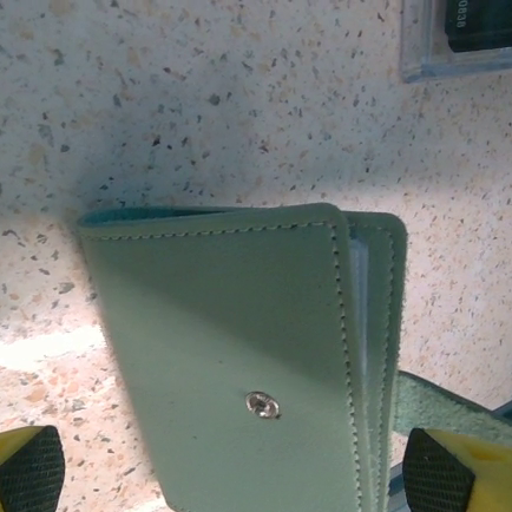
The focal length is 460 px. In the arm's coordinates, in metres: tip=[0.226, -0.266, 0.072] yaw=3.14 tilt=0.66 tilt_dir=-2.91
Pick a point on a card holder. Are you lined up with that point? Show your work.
Card holder: pixel (251, 319)
Spot straight below the gripper: (133, 360)
Error right in the image ≈ 0.016 m
Error up in the image ≈ 0.021 m
Image right, in the arm's axes = (cos(yaw), sin(yaw)) = (cos(3.14), sin(3.14)) = (-1.000, 0.002)
Image up, in the arm's axes = (-sin(yaw), cos(yaw)) = (-0.002, -1.000)
Move = error right × image right + error up × image up = 0.016 × (-1.000, 0.002) + 0.021 × (-0.002, -1.000) = (-0.016, -0.021) m
Target = tip + move = (0.226, -0.266) + (-0.016, -0.021) = (0.210, -0.287) m
Distance to move = √((-0.016)² + (-0.021)²) = 0.026 m
Lined up (within 0.02 m)? 0.026 ≥ 0.02, so no
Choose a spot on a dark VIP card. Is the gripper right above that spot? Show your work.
Dark VIP card: pixel (479, 24)
Spot straight below the gripper: (133, 360)
Error right in the image ≈ 0.144 m
Error up in the image ≈ 0.098 m
Image right, in the arm's axes = (cos(yaw), sin(yaw)) = (cos(3.14), sin(3.14)) = (-1.000, 0.002)
Image up, in the arm's axes = (-sin(yaw), cos(yaw)) = (-0.002, -1.000)
Move = error right × image right + error up × image up = 0.144 × (-1.000, 0.002) + 0.098 × (-0.002, -1.000) = (-0.144, -0.098) m
Target = tip + move = (0.226, -0.266) + (-0.144, -0.098) = (0.082, -0.364) m
Distance to move = √((-0.144)² + (-0.098)²) = 0.174 m
Lined up (within 0.02 m)? 0.174 ≥ 0.02, so no
